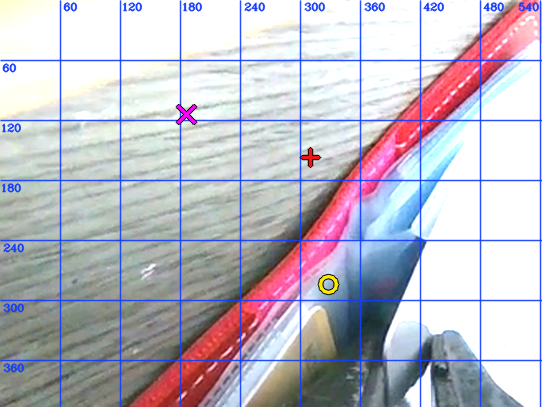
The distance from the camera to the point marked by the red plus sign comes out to 11.6 centimeters.
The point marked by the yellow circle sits 12.4 centimeters from the camera.
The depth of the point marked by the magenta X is 9.2 centimeters.
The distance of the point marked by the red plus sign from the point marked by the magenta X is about 2.9 centimeters.
